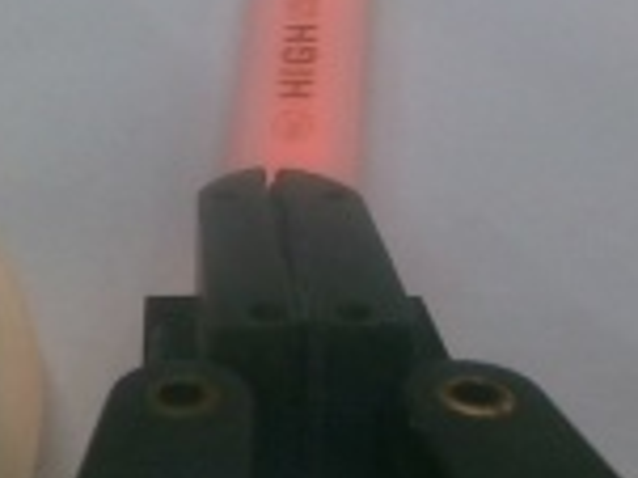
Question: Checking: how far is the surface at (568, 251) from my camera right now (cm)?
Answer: approximately 16.8 centimeters

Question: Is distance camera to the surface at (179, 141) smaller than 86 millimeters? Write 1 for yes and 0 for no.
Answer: 0

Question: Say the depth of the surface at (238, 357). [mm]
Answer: approximately 79 millimeters

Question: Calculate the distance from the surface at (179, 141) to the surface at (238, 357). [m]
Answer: approximately 0.110 meters

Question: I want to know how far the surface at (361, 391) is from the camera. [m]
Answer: approximately 0.080 meters

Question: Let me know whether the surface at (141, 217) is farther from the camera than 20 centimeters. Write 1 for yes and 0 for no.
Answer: 0

